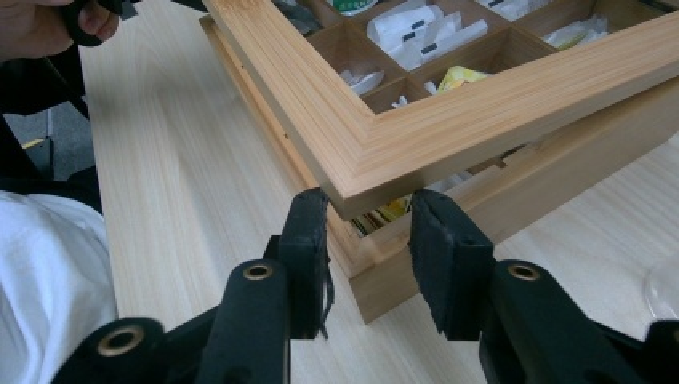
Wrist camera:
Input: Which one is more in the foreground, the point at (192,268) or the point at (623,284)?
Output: point at (623,284)
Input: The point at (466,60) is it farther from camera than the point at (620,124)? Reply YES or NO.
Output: YES
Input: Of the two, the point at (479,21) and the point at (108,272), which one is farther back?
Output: point at (108,272)
